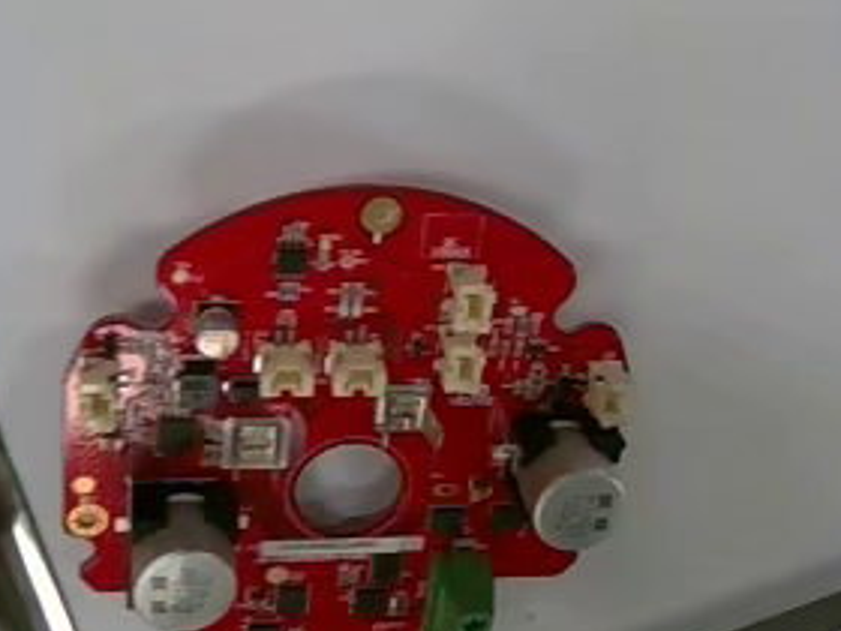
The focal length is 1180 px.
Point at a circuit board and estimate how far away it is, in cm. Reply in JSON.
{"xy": [361, 419], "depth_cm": 19.0}
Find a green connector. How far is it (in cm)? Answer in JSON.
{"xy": [461, 593], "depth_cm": 19.9}
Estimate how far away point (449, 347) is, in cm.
18.4
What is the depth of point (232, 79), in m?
0.184
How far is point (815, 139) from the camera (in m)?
0.207
